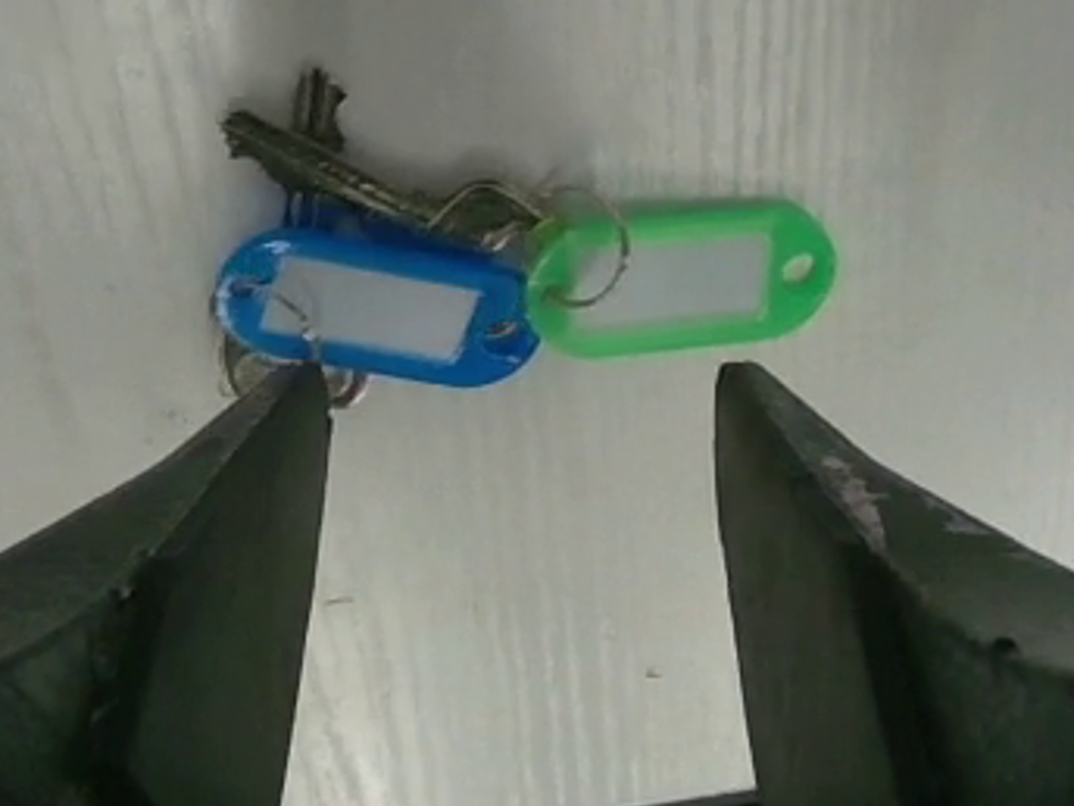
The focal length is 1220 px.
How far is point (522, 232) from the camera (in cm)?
17.9
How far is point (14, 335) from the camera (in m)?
0.178
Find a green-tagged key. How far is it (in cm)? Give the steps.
Pixel: (679, 273)
Opposite edges: (529, 290), (834, 262)
Size in pixels = √((834 - 529)² + (290 - 262)²) = 306 px
True size ≈ 4.7 cm
Distance from the camera = focal length · true size / size in pixels = 1220 · 4.7 / 306 = 18.7 cm
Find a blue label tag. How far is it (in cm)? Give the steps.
Pixel: (429, 313)
Opposite edges: (221, 279), (532, 331)
Size in pixels = √((532 - 221)² + (331 - 279)²) = 315 px
True size ≈ 4.6 cm
Distance from the camera = focal length · true size / size in pixels = 1220 · 4.6 / 315 = 17.8 cm
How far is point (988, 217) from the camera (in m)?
0.189
